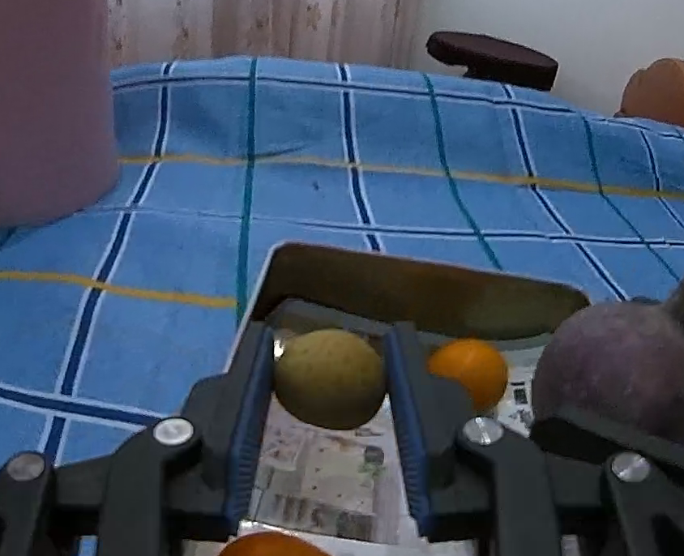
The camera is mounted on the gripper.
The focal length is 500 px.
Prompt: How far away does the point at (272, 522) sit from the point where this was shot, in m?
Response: Approximately 0.159 meters.

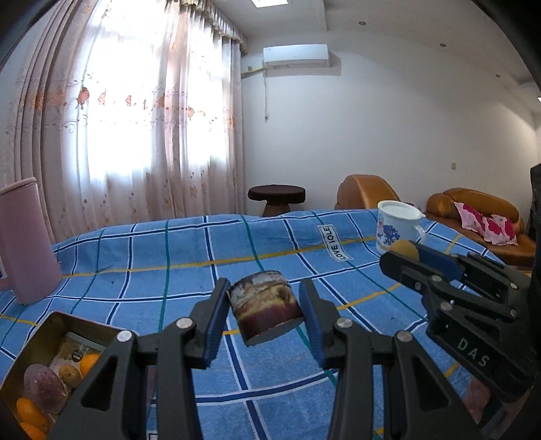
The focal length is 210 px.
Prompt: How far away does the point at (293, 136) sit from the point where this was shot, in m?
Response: Approximately 2.295 meters.

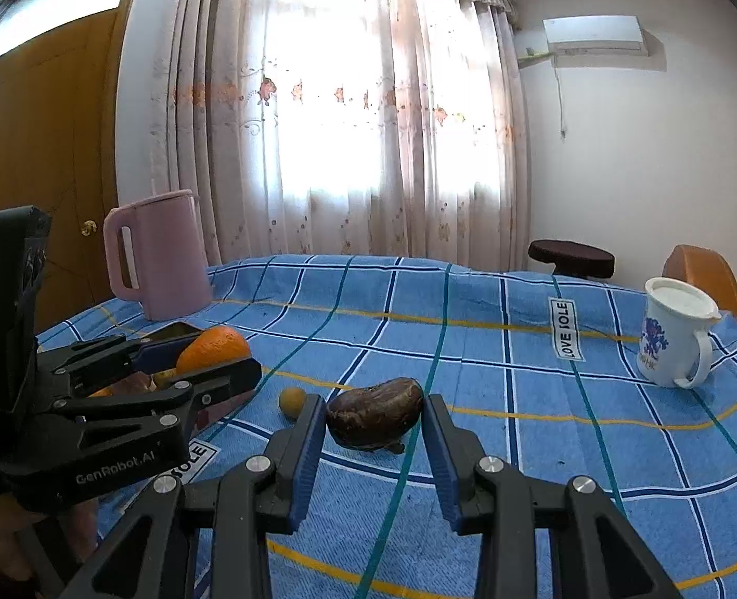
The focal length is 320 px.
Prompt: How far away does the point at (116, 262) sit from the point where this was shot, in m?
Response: Approximately 0.407 meters.

